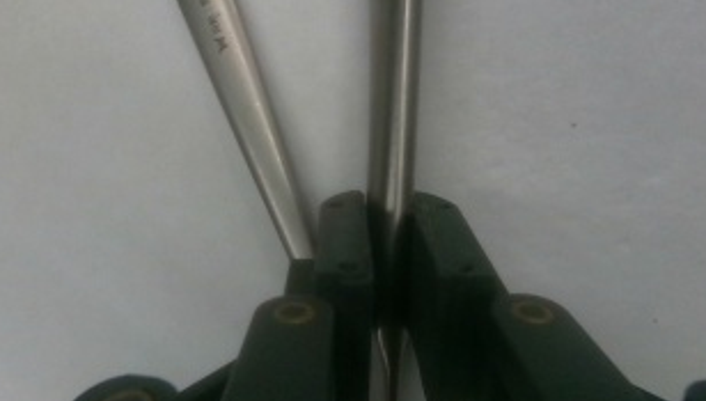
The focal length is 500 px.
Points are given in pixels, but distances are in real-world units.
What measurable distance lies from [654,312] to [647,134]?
0.038 meters

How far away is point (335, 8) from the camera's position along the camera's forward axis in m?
0.111

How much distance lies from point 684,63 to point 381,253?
0.247ft

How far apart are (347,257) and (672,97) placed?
3.12 inches

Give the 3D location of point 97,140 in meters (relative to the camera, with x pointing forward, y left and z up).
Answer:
(0.119, 0.062, 0.015)

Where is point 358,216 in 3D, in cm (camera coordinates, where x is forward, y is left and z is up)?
(8.8, -0.1, -0.3)

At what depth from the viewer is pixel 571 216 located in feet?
0.357

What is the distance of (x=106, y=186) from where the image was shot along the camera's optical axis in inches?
4.72

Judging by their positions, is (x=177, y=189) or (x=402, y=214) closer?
(x=402, y=214)

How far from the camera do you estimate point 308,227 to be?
0.364 ft

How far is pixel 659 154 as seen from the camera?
10.6 cm

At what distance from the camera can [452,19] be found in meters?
0.108

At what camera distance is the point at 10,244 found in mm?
124

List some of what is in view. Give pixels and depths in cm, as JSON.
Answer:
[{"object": "broader stamped handle", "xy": [221, 46], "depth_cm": 11.2}, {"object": "thin straight handle", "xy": [395, 60], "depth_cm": 9.8}]

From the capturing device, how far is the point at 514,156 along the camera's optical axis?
0.109m

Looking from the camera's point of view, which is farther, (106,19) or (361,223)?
(106,19)

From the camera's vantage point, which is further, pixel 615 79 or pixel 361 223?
pixel 615 79

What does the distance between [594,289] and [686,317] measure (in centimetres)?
2.0
